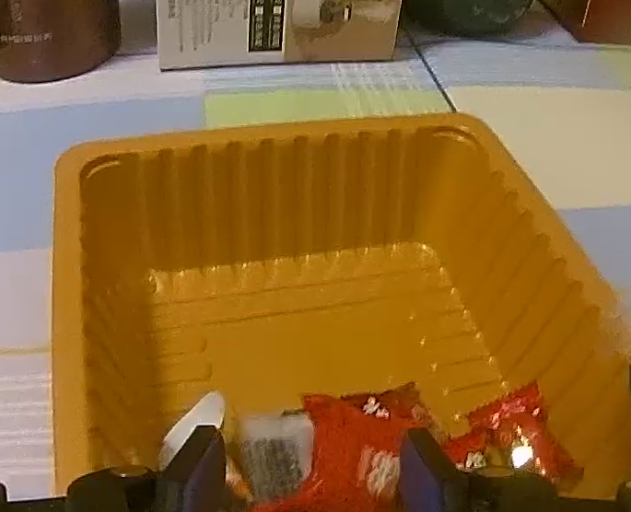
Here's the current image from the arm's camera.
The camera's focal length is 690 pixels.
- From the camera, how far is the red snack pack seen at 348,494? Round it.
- 21 centimetres
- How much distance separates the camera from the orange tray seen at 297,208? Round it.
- 34 centimetres
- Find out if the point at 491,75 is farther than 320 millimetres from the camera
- yes
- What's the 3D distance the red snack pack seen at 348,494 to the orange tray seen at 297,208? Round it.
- 16 centimetres
